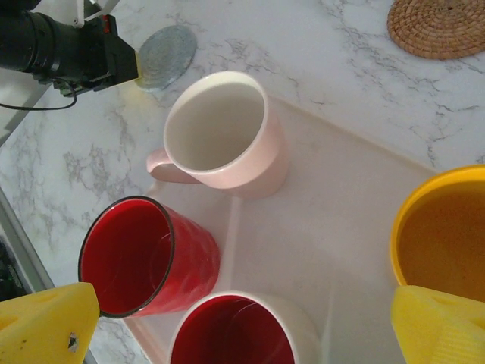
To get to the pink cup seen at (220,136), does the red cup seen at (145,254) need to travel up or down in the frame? up
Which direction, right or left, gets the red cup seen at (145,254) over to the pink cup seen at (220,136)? right
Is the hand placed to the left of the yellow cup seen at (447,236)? yes
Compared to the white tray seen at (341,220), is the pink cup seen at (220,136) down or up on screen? up
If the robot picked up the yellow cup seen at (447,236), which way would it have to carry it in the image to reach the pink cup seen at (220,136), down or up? up
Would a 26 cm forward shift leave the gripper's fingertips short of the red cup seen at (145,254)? no
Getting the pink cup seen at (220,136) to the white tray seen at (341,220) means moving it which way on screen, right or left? right
